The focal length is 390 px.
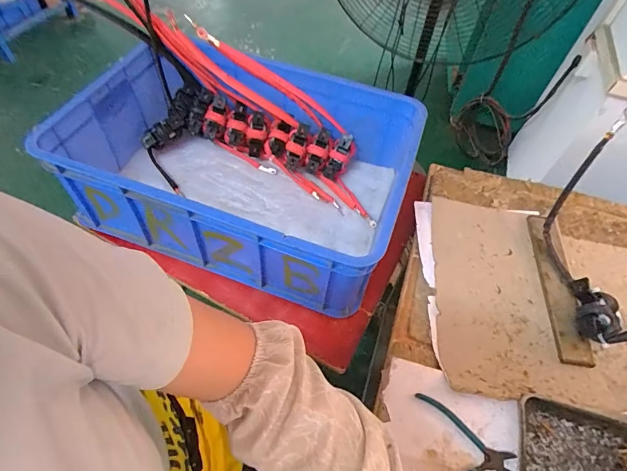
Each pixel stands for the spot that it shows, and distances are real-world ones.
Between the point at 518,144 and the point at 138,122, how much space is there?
1.698 metres

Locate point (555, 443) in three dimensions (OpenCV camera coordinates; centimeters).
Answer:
(33.8, 29.0, 54.5)

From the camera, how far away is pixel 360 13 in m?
1.303

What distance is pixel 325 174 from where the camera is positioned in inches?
34.70

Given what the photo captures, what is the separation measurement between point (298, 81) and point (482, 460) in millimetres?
727

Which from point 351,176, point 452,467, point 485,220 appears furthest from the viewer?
point 351,176

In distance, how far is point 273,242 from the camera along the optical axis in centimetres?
57.8

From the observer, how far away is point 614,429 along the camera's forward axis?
1.818ft

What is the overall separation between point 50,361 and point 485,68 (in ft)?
7.031

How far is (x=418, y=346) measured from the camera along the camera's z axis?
0.638 metres

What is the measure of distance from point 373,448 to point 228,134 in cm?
73.4

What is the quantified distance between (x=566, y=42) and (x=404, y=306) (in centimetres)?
160.2

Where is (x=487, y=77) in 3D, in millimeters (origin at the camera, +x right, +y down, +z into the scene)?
(841, -761, 1885)

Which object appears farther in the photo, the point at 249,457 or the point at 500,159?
the point at 500,159

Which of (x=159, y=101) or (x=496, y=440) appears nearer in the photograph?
(x=496, y=440)

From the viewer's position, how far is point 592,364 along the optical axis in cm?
63.4

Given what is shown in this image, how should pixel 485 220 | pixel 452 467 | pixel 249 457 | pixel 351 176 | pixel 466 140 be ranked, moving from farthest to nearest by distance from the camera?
1. pixel 466 140
2. pixel 351 176
3. pixel 485 220
4. pixel 452 467
5. pixel 249 457

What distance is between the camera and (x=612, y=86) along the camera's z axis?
44.33 inches

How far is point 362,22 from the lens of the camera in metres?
1.312

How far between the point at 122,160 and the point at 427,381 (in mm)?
736

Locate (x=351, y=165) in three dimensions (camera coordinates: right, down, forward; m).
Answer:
(0.089, -0.164, 0.916)

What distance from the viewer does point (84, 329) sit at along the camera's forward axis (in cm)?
19.8

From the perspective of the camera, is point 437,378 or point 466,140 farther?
point 466,140
